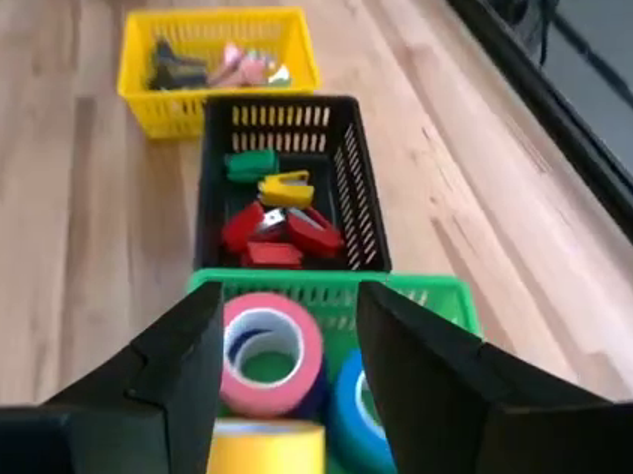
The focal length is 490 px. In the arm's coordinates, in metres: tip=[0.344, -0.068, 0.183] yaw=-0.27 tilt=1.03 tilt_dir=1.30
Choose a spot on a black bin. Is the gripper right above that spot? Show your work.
Black bin: at (350, 171)
Where the gripper would land: (273, 430)
Error right in the picture ≈ 0.061 m
Error up in the picture ≈ 0.187 m
Picture right, in the arm's axes = (cos(yaw), sin(yaw)) = (cos(-0.27), sin(-0.27)) = (0.964, -0.267)
Picture up, in the arm's axes = (-sin(yaw), cos(yaw)) = (0.267, 0.964)
Move = error right * picture right + error up * picture up = 0.061 * (0.964, -0.267) + 0.187 * (0.267, 0.964) = (0.109, 0.164) m
Goal = tip + move = (0.344, -0.068) + (0.109, 0.164) = (0.453, 0.096) m
Length of the move = sqrt(0.109^2 + 0.164^2) = 0.197 m
Lined up (within 0.02 m)? 0.197 >= 0.02, so no
